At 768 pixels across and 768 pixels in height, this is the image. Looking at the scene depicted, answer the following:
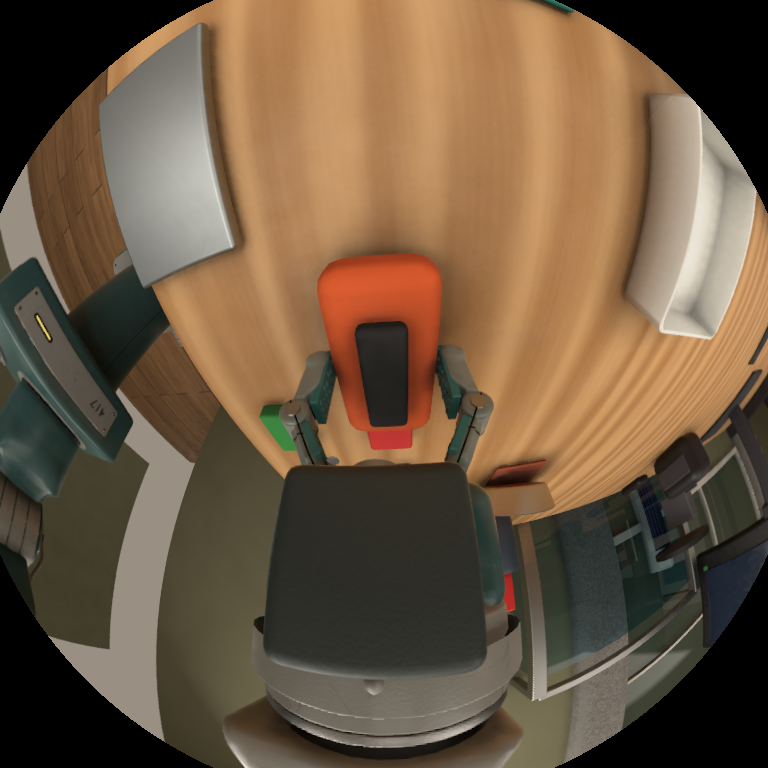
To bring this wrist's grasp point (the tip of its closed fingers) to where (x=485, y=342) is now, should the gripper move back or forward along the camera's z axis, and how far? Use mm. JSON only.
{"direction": "forward", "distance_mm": 22}

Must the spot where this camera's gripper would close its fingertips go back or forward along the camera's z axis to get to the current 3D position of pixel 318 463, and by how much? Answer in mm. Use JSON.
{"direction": "back", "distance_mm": 39}

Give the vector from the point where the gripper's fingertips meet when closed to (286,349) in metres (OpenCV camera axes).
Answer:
(-0.060, -0.014, 0.025)

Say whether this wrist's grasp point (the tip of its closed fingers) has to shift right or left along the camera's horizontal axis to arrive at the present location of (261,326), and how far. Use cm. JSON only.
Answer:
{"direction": "left", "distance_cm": 7.2}

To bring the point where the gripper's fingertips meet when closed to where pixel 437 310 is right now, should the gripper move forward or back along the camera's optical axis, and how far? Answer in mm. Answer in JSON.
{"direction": "back", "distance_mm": 25}

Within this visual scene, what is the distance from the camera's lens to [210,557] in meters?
0.691

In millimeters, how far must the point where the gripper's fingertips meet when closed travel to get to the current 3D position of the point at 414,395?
20

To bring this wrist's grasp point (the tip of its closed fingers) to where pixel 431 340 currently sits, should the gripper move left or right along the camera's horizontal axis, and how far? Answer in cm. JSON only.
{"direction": "right", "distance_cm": 1.9}

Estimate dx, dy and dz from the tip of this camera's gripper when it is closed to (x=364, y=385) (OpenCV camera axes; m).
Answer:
(-0.009, 0.008, -0.011)

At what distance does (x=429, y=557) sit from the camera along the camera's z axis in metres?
0.029

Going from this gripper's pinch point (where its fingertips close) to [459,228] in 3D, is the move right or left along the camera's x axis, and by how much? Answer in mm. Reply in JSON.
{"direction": "right", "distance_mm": 33}

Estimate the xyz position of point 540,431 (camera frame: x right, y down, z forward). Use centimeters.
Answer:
(15.4, 4.7, 21.4)

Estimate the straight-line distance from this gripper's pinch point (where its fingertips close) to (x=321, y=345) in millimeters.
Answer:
47

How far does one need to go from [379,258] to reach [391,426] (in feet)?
0.266

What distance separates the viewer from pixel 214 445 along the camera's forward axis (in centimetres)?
109.8

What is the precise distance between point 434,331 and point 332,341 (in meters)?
0.042

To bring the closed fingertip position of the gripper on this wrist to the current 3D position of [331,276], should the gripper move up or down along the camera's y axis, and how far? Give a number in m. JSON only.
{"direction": "up", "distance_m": 0.032}

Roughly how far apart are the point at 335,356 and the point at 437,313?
47 millimetres

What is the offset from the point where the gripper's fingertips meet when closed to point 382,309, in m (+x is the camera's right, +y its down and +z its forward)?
(-0.001, -0.020, -0.029)

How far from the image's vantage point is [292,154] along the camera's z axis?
70mm
